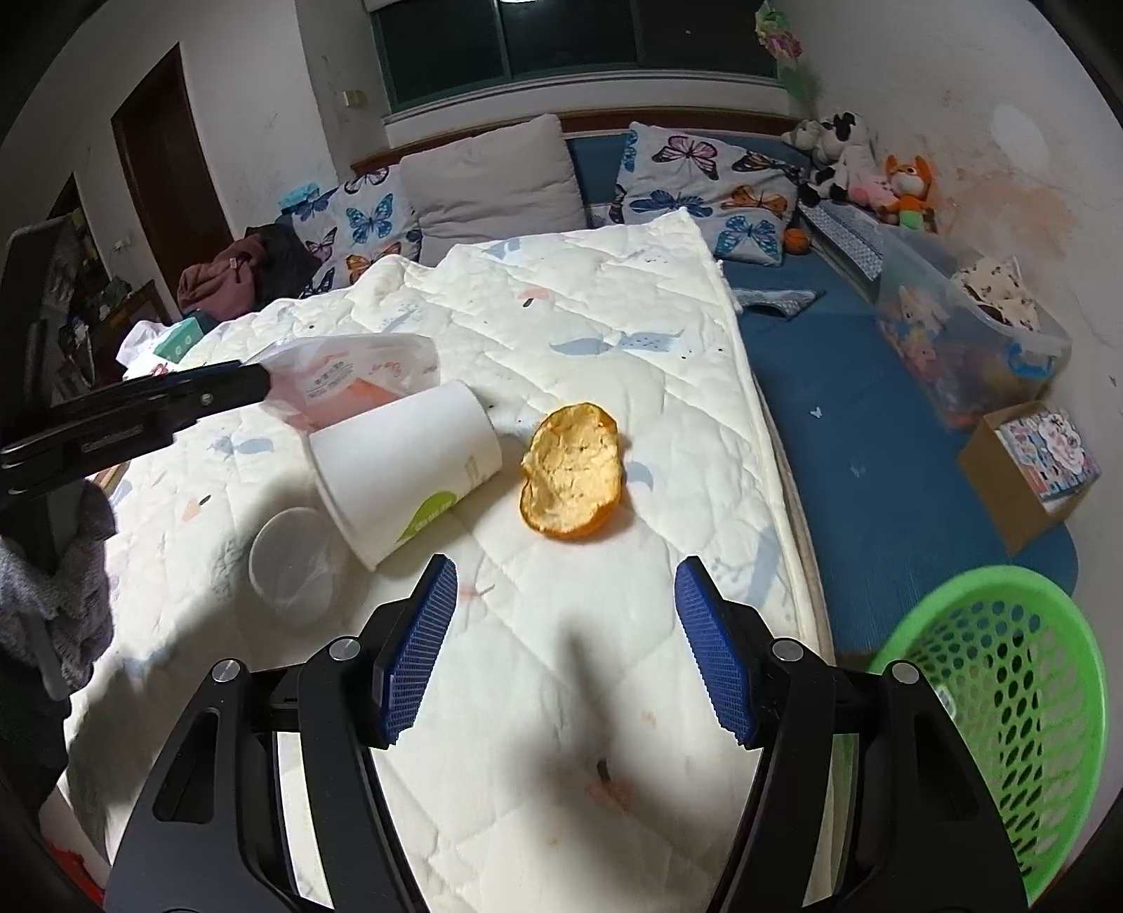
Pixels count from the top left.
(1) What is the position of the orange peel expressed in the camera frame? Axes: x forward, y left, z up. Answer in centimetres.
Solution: (20.1, -0.3, -1.4)
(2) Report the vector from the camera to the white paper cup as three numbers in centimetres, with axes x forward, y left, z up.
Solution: (17.8, 7.0, -0.8)
